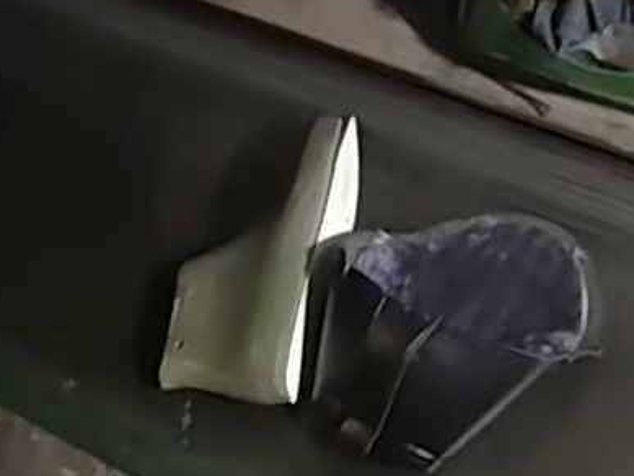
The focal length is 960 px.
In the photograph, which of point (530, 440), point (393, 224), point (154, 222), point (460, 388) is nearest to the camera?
point (460, 388)

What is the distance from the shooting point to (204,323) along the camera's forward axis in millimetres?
761

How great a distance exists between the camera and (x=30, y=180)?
95.6 centimetres

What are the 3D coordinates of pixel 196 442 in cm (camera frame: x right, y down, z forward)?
(-9.3, 15.8, 75.1)

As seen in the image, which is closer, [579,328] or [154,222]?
[579,328]

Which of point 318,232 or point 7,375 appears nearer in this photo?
point 318,232

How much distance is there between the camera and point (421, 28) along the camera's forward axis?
96.8 centimetres

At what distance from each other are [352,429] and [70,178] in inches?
16.71

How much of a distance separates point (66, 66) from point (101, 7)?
67 millimetres

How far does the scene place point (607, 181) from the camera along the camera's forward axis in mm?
891

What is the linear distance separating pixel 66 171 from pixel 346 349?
0.40m

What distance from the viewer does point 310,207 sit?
773 millimetres

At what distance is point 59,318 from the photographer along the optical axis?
0.97m

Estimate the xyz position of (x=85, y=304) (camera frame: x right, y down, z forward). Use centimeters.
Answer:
(-23.2, 6.6, 97.8)

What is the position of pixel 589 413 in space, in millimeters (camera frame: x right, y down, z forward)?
(222, 142, 783)

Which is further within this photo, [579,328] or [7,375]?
[7,375]

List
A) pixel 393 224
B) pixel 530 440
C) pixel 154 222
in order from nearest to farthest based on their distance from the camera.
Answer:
pixel 530 440, pixel 393 224, pixel 154 222

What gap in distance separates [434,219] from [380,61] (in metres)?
0.19

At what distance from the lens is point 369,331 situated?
0.69 m

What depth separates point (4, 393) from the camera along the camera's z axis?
94.4cm

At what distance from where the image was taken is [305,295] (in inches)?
29.64

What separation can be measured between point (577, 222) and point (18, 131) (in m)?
0.55

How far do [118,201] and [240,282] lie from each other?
272 millimetres
